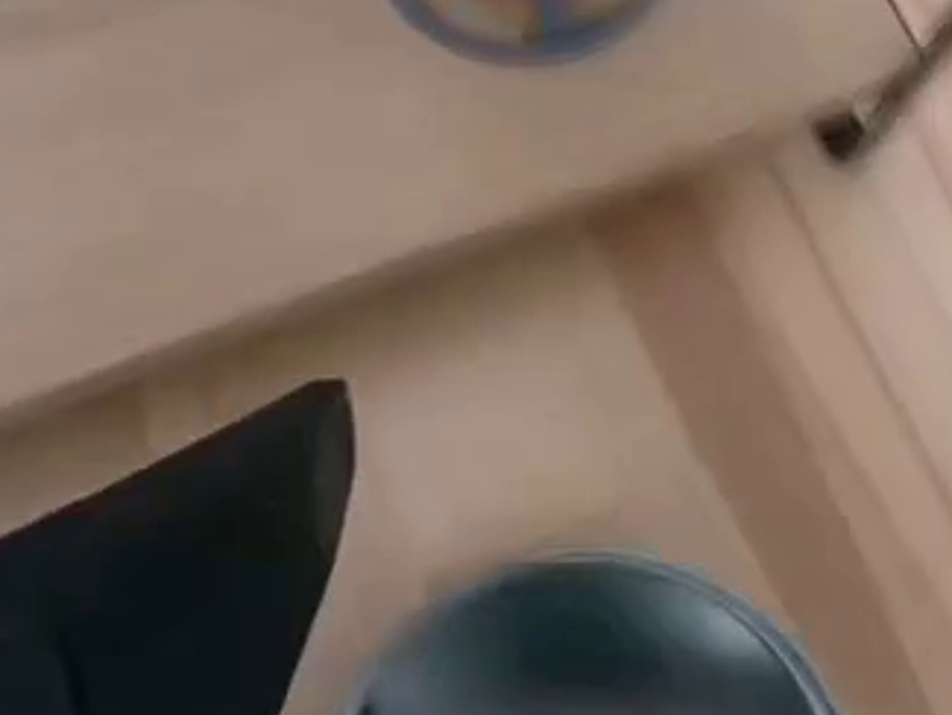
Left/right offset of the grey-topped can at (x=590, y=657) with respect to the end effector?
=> Estimate: 1.4 cm to the left.
